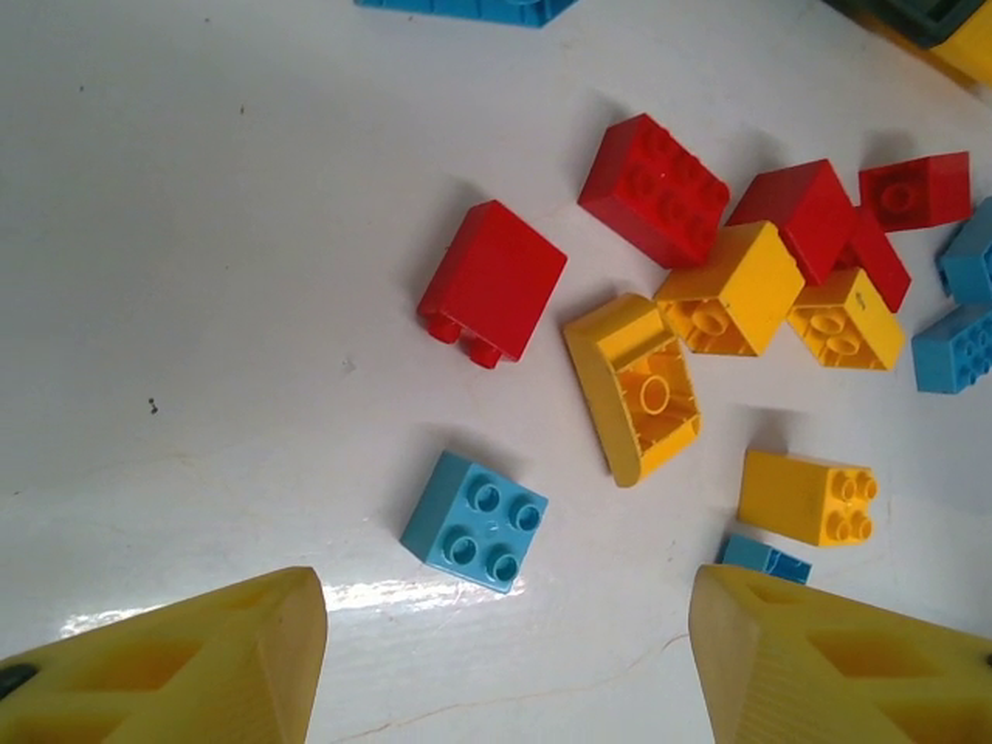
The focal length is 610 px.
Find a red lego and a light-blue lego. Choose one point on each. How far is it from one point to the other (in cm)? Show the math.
Red lego: pixel (492, 282), depth ≈ 17.9 cm
Light-blue lego: pixel (473, 520), depth ≈ 17.7 cm
Offset in the image plane ≈ 6.9 cm
Depth offset = 17.9 - 17.7 = 0.2 cm
Distance = sqrt(offset in the image plane^2 + depth offset^2) = sqrt(6.9^2 + 0.2^2) = 6.9 cm
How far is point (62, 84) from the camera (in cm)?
13.7
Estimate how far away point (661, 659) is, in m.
0.248
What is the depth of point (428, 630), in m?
0.193
